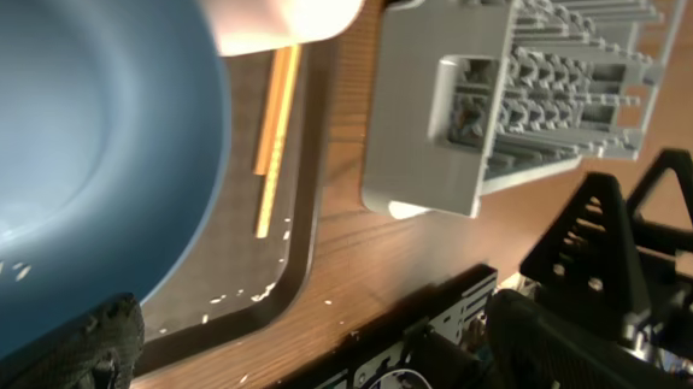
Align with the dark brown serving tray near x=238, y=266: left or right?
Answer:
left
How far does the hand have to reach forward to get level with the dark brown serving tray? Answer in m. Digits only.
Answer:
0.15
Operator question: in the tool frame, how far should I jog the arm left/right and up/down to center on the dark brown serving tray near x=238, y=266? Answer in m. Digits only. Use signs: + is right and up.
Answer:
[-0.05, -0.11]
